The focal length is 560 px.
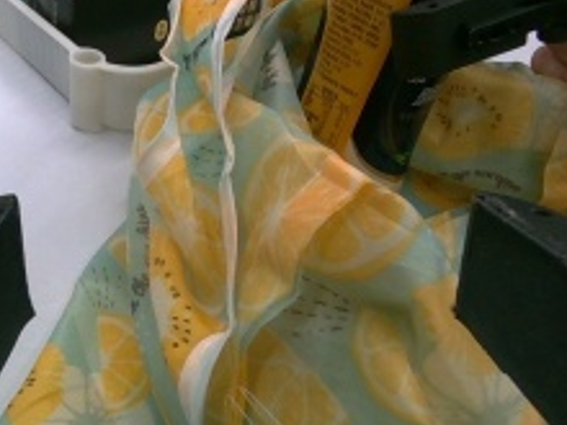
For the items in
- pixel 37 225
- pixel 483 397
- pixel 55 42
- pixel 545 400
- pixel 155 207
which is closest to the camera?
pixel 545 400

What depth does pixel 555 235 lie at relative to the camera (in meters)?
0.088

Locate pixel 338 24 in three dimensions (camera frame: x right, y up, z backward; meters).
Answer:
(0.018, 0.065, -0.196)

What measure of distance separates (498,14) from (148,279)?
12.6 centimetres

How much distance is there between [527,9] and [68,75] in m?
0.193

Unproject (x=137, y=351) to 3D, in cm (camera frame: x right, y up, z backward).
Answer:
(-4.6, -4.4, -17.4)

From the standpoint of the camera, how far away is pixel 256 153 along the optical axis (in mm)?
131

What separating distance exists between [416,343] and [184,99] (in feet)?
0.281

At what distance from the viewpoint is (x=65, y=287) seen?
0.648ft

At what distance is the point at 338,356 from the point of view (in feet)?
0.400

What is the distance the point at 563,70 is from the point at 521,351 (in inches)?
7.45

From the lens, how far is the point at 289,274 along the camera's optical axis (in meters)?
0.107

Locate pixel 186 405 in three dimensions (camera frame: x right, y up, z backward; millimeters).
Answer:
(-20, -40, -117)

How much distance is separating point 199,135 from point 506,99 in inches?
5.66

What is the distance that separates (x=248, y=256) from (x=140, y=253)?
0.136 ft

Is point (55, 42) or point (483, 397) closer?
point (483, 397)

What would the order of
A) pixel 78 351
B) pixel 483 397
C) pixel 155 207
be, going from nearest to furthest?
pixel 483 397 < pixel 155 207 < pixel 78 351

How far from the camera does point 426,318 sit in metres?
0.117

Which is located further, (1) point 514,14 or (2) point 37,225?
(2) point 37,225

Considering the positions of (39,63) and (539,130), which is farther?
(39,63)

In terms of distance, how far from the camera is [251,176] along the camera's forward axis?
129 mm

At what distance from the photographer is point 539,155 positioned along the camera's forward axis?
24.2 centimetres

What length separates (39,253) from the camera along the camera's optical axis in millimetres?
204
